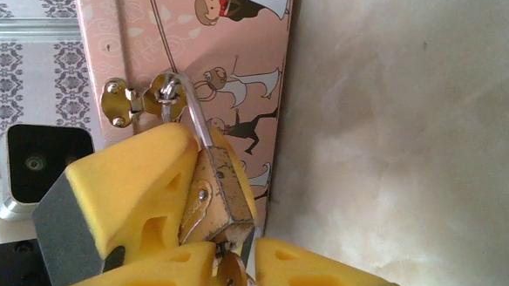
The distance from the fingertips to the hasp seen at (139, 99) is 72 millimetres.
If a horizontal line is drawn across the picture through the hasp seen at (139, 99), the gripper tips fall below it.
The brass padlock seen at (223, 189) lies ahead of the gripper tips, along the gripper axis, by 9 millimetres.
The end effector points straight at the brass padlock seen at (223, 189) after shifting 2 millimetres left and 15 millimetres up.
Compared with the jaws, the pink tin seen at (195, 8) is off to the left.
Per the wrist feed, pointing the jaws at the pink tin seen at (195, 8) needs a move up.
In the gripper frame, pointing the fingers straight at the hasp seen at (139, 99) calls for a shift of 36 millimetres left and 22 millimetres up.
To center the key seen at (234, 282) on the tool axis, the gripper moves 1 millimetre right and 3 millimetres down.
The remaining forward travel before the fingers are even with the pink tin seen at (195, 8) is 74 millimetres.
